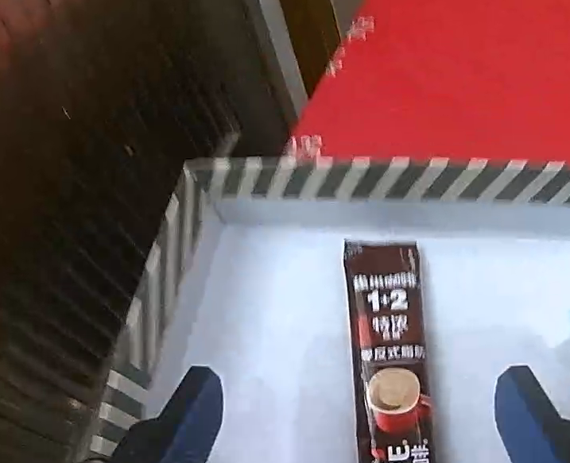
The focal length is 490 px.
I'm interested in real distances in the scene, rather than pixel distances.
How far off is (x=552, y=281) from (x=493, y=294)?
0.87 inches

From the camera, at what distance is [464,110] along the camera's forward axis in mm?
213

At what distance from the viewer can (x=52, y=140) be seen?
345 mm

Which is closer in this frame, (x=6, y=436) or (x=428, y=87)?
(x=428, y=87)

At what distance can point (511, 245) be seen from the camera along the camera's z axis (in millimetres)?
161

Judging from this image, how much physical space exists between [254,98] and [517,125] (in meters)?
0.458

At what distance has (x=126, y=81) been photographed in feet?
1.337

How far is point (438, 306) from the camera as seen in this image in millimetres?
158

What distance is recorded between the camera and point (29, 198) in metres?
0.334

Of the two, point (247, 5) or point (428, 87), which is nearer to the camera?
point (428, 87)

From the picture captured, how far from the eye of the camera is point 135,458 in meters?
0.082

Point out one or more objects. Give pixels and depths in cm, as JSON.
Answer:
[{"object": "coffee stick", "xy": [401, 462], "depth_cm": 12.3}]

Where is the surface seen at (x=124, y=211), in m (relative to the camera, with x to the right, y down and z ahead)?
(-0.149, -0.019, 0.436)

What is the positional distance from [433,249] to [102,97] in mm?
324

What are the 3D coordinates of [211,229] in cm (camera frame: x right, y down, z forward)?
(-2.9, -0.1, 18.9)

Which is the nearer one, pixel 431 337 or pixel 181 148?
pixel 431 337

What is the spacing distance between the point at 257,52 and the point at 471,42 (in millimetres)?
408

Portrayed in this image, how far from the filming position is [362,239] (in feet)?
0.583
